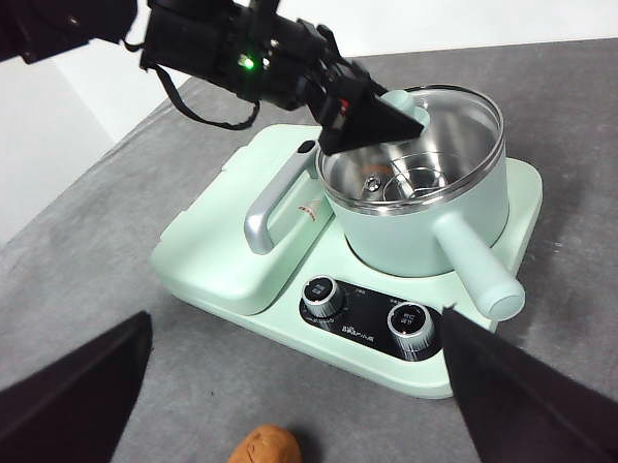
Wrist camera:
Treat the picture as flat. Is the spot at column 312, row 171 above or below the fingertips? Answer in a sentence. In the picture, the spot at column 312, row 171 is above the fingertips.
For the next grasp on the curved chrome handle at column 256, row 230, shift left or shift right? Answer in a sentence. The curved chrome handle at column 256, row 230 is positioned to the gripper's left.
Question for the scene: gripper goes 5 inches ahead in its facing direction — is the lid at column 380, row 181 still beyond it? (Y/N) Y
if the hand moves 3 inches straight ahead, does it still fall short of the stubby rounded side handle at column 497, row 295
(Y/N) Y
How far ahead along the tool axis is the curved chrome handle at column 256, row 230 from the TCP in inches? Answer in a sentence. Along the tool axis, the curved chrome handle at column 256, row 230 sits beyond the tool tip by 12 inches.
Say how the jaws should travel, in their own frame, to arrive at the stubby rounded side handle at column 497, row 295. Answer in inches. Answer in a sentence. The fingertips will meet the stubby rounded side handle at column 497, row 295 after a gripper-frame move of 5 inches right, 3 inches down and 6 inches forward.
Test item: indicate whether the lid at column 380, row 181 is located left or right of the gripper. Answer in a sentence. Relative to the end effector, the lid at column 380, row 181 falls on the right.
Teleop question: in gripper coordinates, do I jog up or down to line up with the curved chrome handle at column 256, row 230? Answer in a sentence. For pointing at the curved chrome handle at column 256, row 230, the required vertical shift in the gripper's own frame is down.
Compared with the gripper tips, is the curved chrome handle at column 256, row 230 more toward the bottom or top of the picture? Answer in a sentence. The curved chrome handle at column 256, row 230 is nearer the top of the picture than the gripper tips.
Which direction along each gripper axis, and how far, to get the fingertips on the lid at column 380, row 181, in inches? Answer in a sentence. The TCP reaches the lid at column 380, row 181 after a tool-frame translation of 3 inches right, 2 inches down and 12 inches forward.
